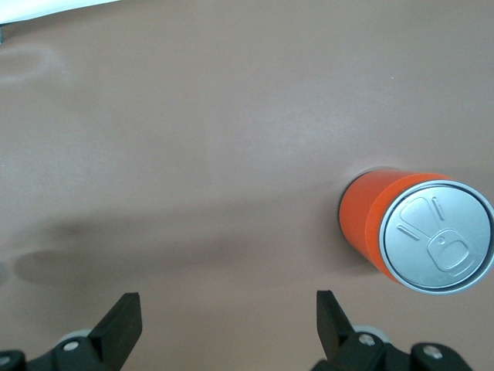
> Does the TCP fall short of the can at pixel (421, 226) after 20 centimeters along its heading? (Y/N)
Y
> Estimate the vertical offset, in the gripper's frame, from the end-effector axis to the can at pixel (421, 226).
down: 2.6 centimeters
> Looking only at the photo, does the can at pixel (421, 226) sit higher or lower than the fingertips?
higher
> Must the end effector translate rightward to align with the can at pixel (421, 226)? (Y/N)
Y
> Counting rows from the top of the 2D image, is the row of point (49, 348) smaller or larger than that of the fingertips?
larger
